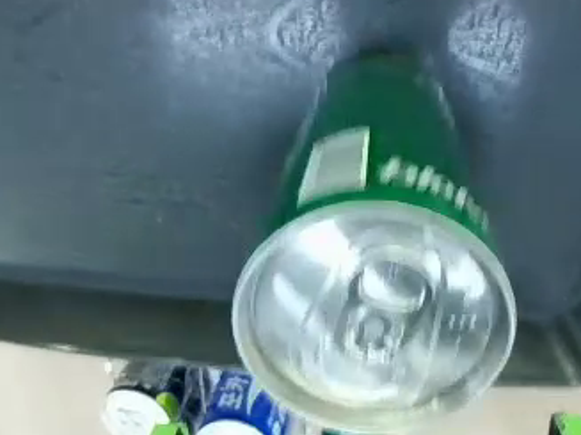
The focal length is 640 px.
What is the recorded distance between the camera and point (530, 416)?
522mm

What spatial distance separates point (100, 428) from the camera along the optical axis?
61.0 cm

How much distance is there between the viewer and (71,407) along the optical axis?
23.82 inches

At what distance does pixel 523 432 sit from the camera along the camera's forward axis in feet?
1.74

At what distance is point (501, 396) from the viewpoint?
1.699 feet

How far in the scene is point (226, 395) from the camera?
411mm
